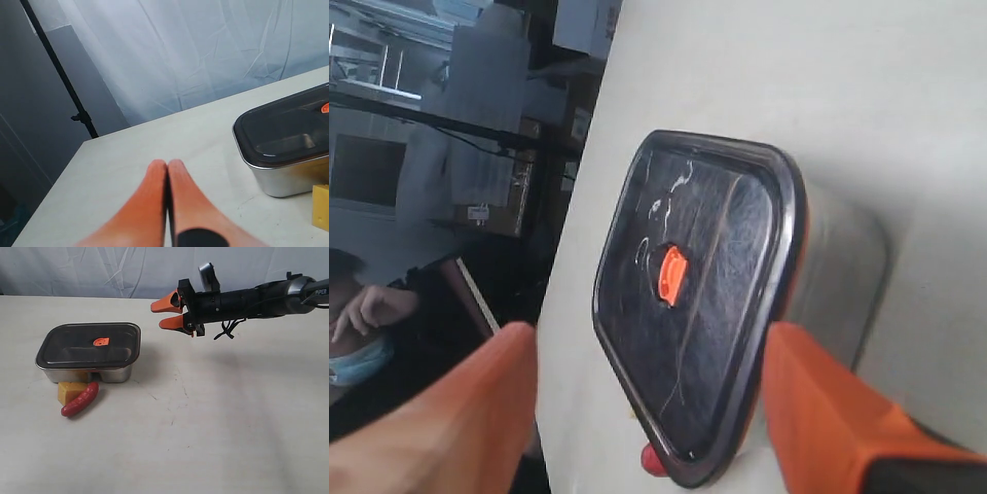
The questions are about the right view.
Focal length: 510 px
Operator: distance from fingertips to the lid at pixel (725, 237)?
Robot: 11.6 cm.
